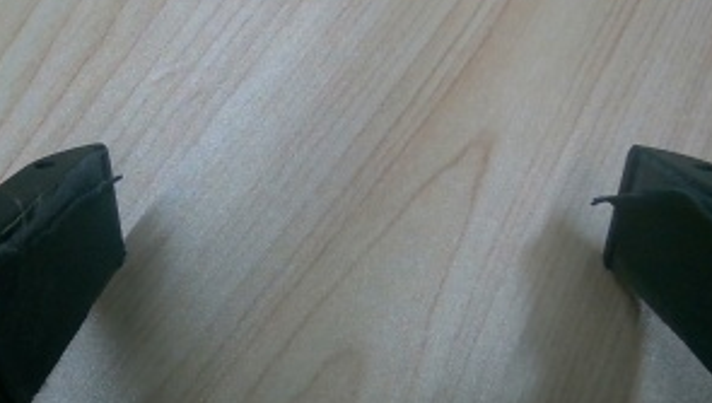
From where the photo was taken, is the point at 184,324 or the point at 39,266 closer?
the point at 39,266

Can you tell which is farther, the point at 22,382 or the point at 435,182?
the point at 435,182

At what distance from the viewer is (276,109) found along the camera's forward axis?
108 mm

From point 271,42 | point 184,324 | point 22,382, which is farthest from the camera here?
point 271,42

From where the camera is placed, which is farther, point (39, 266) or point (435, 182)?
point (435, 182)

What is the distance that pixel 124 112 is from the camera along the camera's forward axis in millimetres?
106

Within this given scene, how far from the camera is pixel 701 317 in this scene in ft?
0.24

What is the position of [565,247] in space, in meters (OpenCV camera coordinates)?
(0.040, 0.009, 0.103)

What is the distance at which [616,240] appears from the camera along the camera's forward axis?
95mm

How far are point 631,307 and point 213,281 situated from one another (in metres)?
0.08

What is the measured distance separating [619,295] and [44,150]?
0.12 meters

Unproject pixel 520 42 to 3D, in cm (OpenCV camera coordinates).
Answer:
(3.7, -3.6, 11.9)

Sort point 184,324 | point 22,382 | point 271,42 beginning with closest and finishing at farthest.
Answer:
1. point 22,382
2. point 184,324
3. point 271,42

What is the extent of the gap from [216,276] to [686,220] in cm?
7.5

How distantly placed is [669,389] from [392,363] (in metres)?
0.05

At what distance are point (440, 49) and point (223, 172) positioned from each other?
55 mm

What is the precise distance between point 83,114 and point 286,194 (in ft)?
0.15

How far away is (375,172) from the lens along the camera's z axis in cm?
10.5

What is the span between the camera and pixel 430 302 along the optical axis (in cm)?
9.8

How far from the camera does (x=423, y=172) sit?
10.6 cm

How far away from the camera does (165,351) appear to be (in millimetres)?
91

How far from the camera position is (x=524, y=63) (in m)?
0.12

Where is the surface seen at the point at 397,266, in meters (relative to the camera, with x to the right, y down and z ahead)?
(0.007, 0.012, 0.099)
